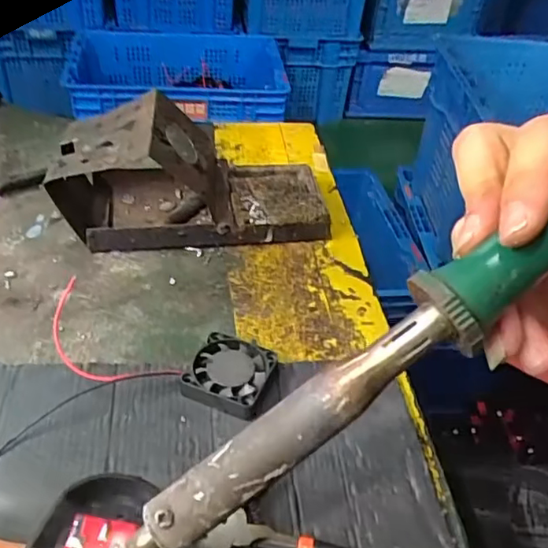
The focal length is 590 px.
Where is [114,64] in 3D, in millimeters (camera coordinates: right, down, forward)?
(-464, -610, 1705)

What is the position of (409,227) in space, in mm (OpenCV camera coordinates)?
(265, -90, 1150)

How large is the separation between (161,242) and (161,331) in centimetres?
7.2

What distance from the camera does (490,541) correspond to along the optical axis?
0.309 m

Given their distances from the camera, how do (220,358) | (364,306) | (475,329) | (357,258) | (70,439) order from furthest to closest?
(357,258) → (364,306) → (220,358) → (70,439) → (475,329)

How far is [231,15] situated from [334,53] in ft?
1.093

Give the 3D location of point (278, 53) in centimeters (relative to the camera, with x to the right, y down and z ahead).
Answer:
(1.3, -64.6, 172.0)

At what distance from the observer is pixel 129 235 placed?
1.218 ft

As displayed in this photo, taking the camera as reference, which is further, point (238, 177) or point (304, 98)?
point (304, 98)

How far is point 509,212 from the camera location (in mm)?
190

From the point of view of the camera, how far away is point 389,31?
1.816 m

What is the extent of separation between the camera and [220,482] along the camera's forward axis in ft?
0.638

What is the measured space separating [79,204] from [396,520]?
264mm

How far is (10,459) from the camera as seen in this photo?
263mm

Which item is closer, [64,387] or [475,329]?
[475,329]

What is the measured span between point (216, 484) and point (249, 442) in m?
0.017

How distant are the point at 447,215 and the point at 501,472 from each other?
0.860 m

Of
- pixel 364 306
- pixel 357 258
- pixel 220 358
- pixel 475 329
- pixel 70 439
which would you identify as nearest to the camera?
pixel 475 329

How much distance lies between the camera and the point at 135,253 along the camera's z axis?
0.381m

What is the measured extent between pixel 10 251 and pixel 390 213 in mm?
889

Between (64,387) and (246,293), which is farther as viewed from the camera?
(246,293)

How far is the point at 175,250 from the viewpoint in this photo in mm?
385

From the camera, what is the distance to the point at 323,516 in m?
0.256
